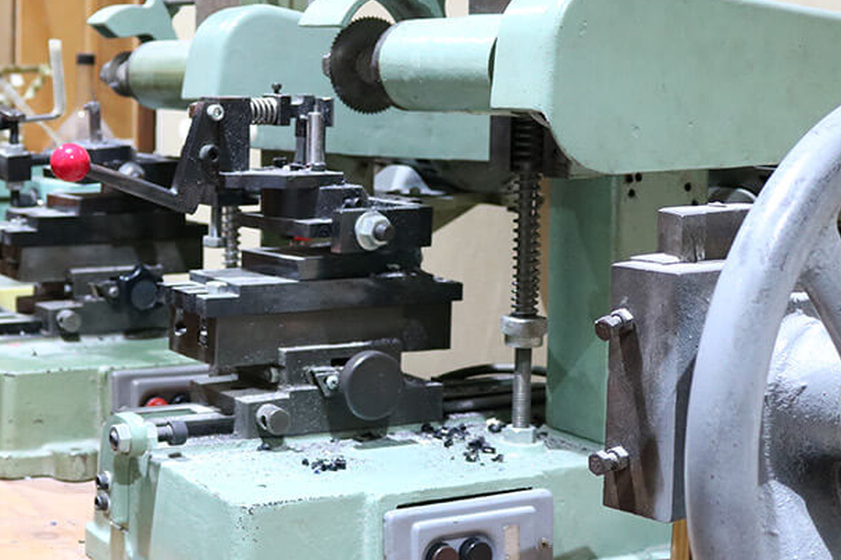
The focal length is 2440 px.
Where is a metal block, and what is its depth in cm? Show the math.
Pixel: (652, 380)
Edges: (640, 514), (666, 256)
Size in the image = sqrt((666 - 640)**2 + (514 - 256)**2) = 259 px
Real size ~ 12.2 cm
Distance = focal length * real size / size in the image = 2440 * 12.2 / 259 = 114.9 cm
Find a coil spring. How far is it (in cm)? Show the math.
Pixel: (527, 214)
Edges: (524, 316), (527, 118)
Size in the image = sqrt((527 - 524)**2 + (316 - 118)**2) = 198 px
Real size ~ 12.1 cm
Distance = focal length * real size / size in the image = 2440 * 12.1 / 198 = 149.1 cm
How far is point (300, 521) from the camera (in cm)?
135.5
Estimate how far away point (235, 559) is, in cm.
135.0
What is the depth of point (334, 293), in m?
1.521
